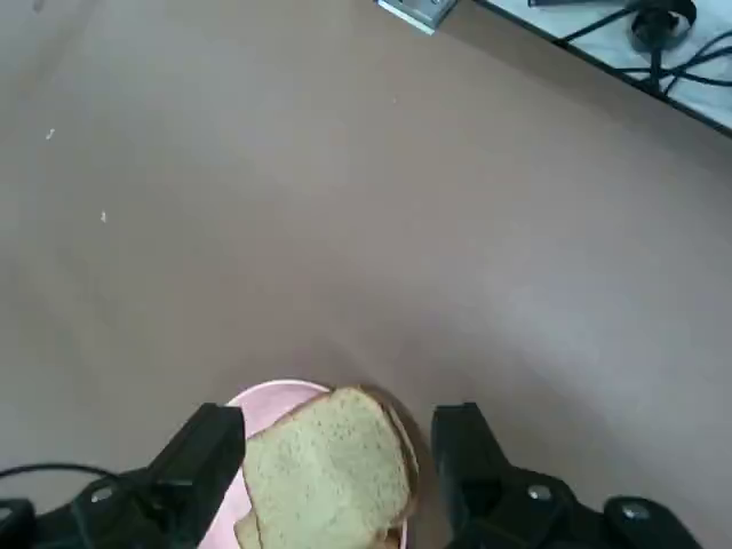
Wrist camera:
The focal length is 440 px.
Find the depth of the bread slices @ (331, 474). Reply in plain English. Estimated at 12.5 in.
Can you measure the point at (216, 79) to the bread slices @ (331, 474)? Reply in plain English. Roughly 17.0 in in a straight line.
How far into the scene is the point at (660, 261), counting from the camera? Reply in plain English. It's roughly 12.3 in from the lens.
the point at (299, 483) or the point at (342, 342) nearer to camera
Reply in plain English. It's the point at (299, 483).
